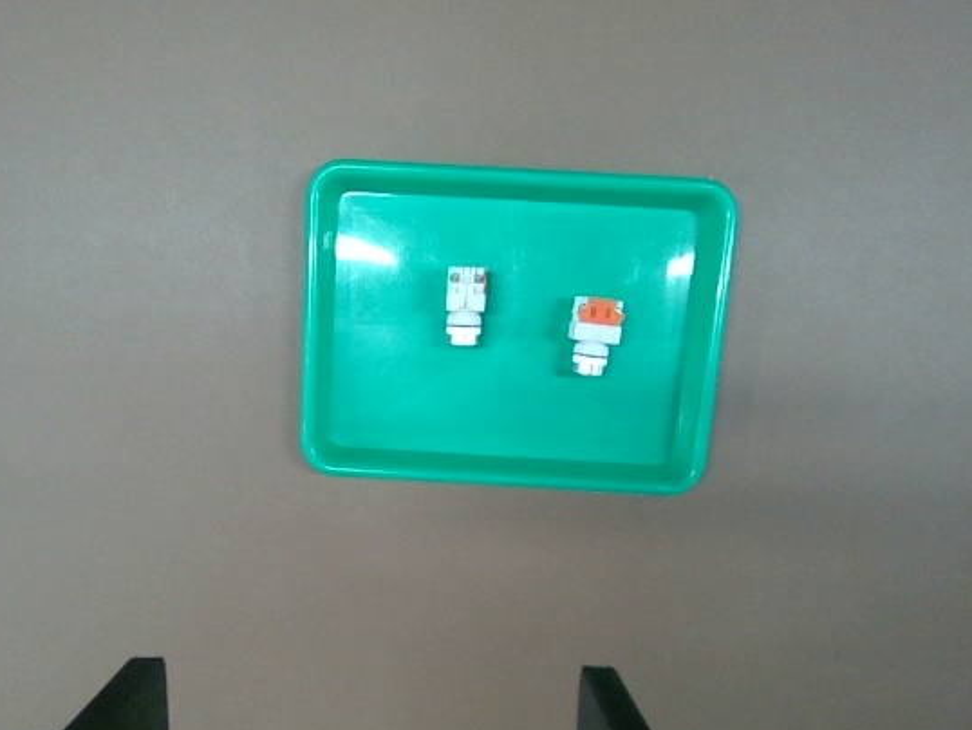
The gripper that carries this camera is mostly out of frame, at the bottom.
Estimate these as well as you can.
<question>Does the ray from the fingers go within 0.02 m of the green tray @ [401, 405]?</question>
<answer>No.</answer>
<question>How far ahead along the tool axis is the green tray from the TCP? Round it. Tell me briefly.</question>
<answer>Something like 0.44 m.</answer>
